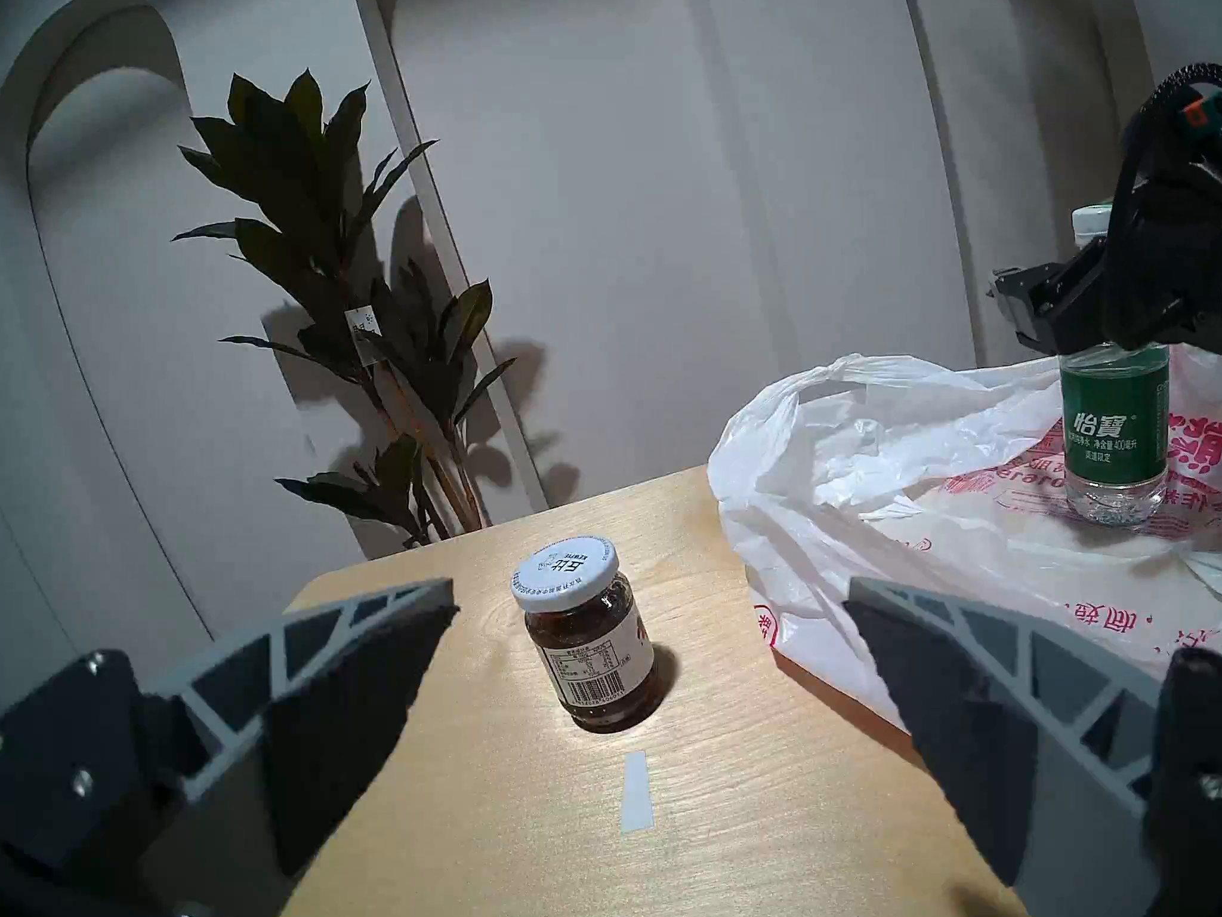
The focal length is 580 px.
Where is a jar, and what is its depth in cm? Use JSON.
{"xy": [574, 594], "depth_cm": 27.1}
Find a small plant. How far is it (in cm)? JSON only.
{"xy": [272, 154], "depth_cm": 100.4}
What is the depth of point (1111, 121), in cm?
160.4
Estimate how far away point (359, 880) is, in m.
0.23
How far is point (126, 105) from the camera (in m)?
1.34
